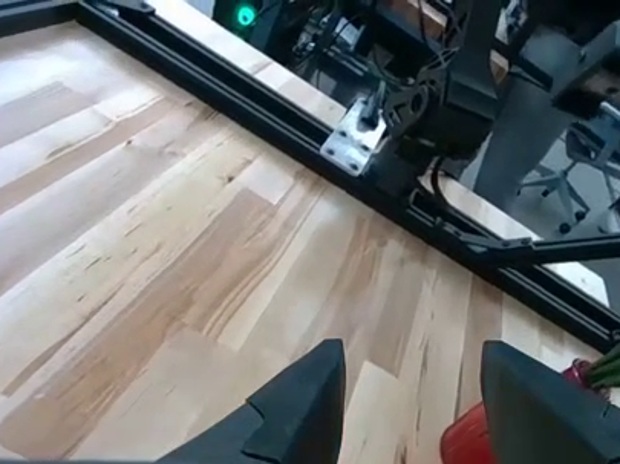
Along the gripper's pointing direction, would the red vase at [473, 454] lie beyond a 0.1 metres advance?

yep

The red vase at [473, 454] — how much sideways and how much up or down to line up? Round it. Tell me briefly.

0.06 metres right and 0.18 metres down, then it's aligned.

